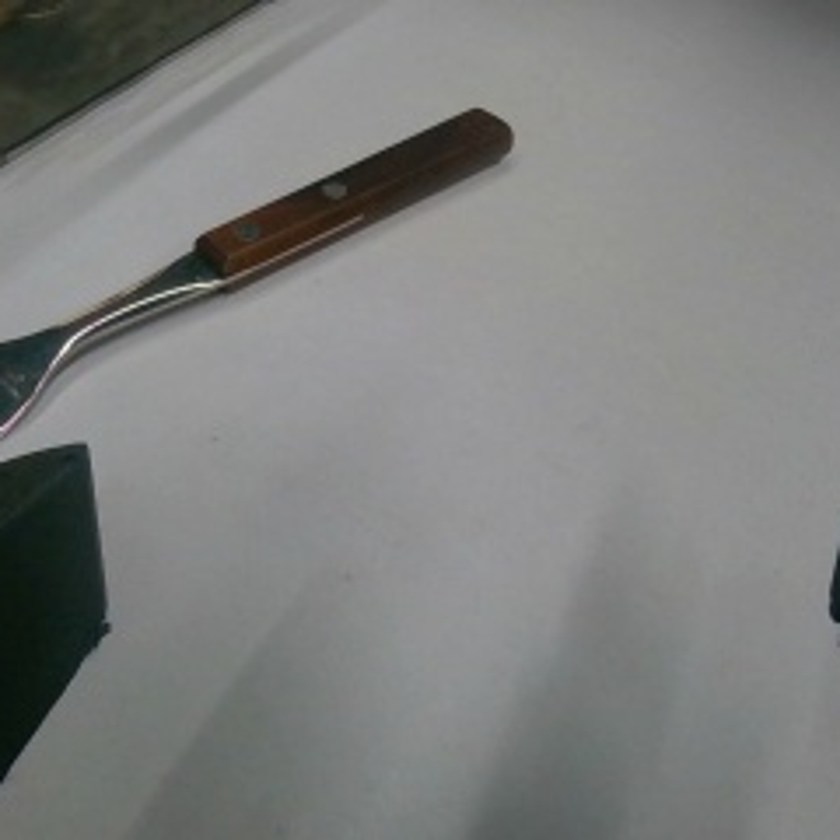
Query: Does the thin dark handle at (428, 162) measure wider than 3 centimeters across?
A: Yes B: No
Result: B: No
